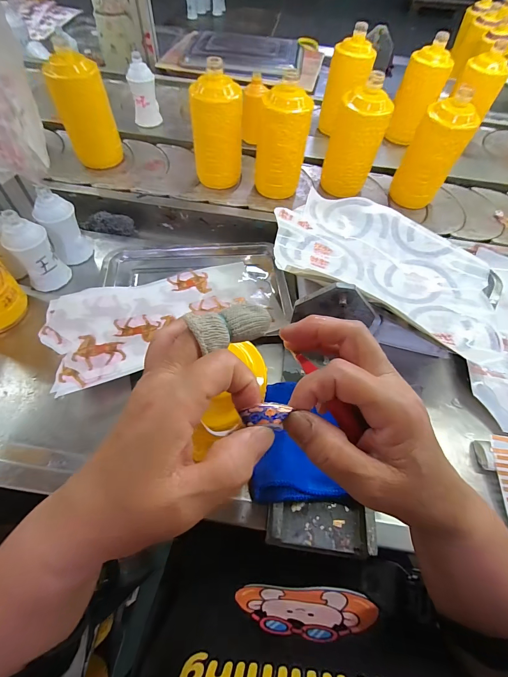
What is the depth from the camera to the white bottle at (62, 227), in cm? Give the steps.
Edges: (37, 187), (86, 262)
Physical span across the line of sight: about 14.0 cm
Span in pixels = sqrt((86 - 37)^2 + (262 - 187)^2) = 90 px
Focal length: about 310 px
Depth = focal length * physical span / span in pixels = 310 * 14.0 / 90 = 48.2 cm
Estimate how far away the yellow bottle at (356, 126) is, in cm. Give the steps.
Edges: (377, 70), (334, 198)
Physical span across the line of sight: about 24.7 cm
Span in pixels = sqrt((377 - 334)^2 + (198 - 70)^2) = 135 px
Depth = focal length * physical span / span in pixels = 310 * 24.7 / 135 = 56.7 cm
